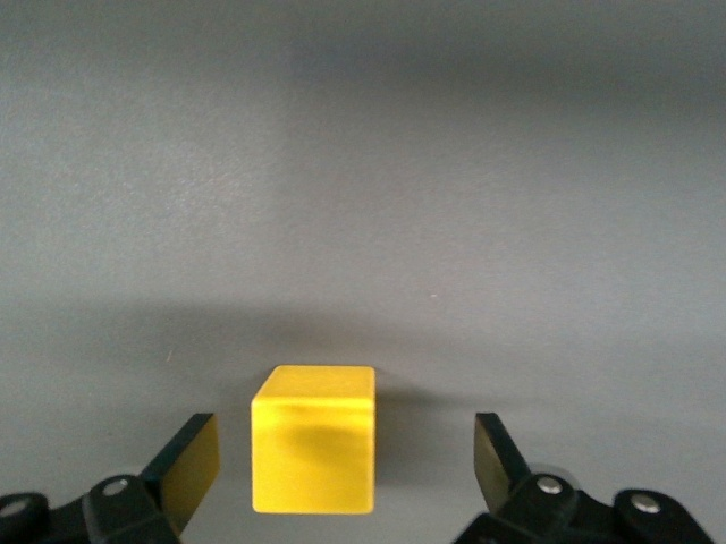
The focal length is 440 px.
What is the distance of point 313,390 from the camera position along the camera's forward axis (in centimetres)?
18.8

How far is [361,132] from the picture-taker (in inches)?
8.67

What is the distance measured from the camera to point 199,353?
22.7 centimetres

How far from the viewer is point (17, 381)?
22.9cm

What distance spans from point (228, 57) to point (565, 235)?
7.57 inches

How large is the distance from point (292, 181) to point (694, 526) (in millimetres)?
195

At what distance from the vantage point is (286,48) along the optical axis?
0.219 meters

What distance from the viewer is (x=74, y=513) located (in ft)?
0.341

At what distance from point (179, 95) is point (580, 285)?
225 millimetres

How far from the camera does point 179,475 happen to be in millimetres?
123

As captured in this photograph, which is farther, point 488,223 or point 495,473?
point 488,223

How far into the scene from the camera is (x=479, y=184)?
0.724 feet

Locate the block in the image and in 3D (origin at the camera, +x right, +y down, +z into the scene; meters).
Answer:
(314, 440), at (-0.021, 0.067, 0.175)

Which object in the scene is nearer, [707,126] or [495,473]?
[495,473]

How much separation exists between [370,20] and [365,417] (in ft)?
0.620

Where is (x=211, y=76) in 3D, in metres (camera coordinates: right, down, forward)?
(-0.078, -0.100, 0.220)

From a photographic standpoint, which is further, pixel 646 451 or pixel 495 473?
pixel 646 451

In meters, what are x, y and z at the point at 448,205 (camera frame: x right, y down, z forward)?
(0.042, -0.034, 0.221)
